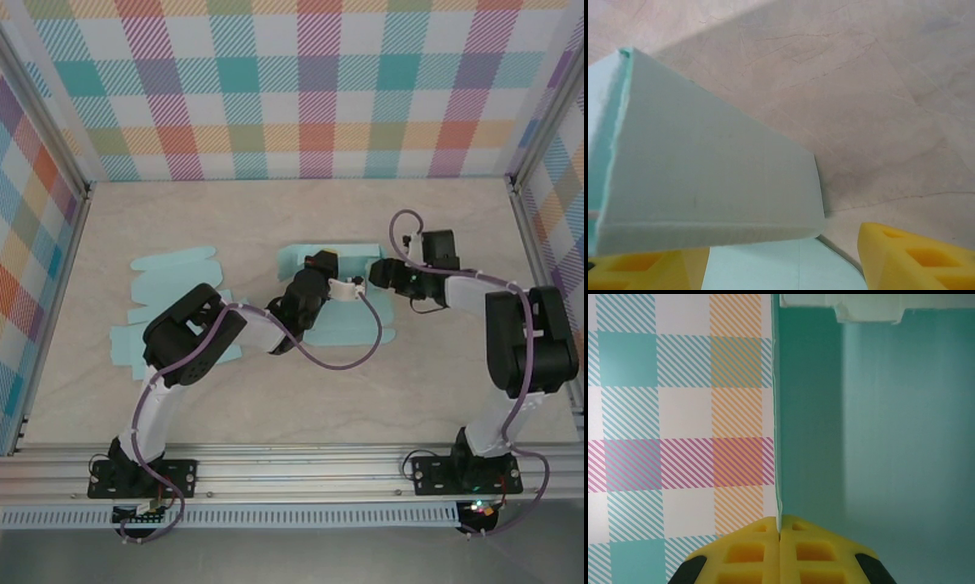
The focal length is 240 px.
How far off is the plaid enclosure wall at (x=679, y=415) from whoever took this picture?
The distance from the camera to the plaid enclosure wall at (x=679, y=415) is 0.406 metres.
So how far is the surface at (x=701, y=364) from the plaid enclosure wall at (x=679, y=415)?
Measured in 3D, the distance from the surface at (x=701, y=364) to the plaid enclosure wall at (x=679, y=415) is 0.095 metres.
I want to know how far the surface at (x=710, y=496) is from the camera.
In this image, the depth of the surface at (x=710, y=496) is roughly 0.421 metres.
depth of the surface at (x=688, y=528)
Seen from the camera, the surface at (x=688, y=528) lies at a depth of 0.419 metres.
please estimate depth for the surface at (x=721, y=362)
The z-distance from the camera to the surface at (x=721, y=362) is 0.410 metres.
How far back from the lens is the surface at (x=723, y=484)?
From the viewpoint of this photo, the surface at (x=723, y=484) is 0.423 metres away.
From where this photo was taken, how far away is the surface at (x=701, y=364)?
In camera coordinates, the surface at (x=701, y=364) has a depth of 0.406 metres.
